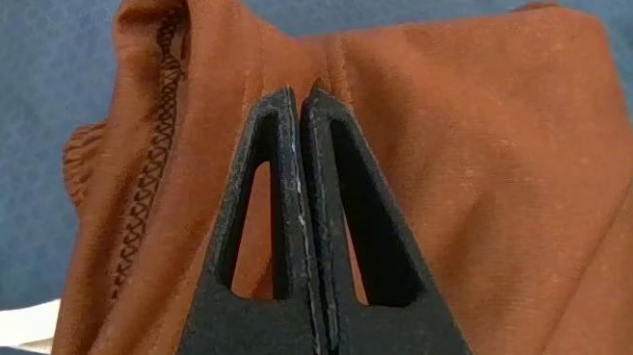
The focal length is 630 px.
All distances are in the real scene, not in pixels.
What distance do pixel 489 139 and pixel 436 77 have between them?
0.027 m

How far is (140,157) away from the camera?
0.172 metres

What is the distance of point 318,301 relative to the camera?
0.085 metres

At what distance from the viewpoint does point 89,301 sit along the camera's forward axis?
16.7 centimetres

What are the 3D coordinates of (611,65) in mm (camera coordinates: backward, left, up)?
(-223, -99, 38)

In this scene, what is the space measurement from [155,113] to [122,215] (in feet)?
0.100

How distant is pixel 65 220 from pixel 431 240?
5.03 inches

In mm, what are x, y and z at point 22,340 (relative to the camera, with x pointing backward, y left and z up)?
(-199, 96, -53)

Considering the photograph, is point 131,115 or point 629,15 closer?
point 131,115

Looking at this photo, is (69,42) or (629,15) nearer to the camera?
(69,42)

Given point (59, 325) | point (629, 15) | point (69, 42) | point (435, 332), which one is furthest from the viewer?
point (629, 15)

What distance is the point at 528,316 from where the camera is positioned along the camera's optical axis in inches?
7.00

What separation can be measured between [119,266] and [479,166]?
10.9 centimetres

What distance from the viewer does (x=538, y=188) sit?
193mm

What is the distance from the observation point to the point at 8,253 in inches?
8.57

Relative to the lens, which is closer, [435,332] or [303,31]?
[435,332]

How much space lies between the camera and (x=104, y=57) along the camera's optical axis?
0.789 ft

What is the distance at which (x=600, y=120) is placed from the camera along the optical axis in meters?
0.210

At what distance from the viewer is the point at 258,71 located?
166 millimetres

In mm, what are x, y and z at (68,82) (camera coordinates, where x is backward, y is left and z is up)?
(-236, 98, 37)

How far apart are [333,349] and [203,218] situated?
0.075m

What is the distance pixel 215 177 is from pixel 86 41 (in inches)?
4.92

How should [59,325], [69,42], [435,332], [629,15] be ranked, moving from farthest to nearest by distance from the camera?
[629,15] > [69,42] > [59,325] > [435,332]
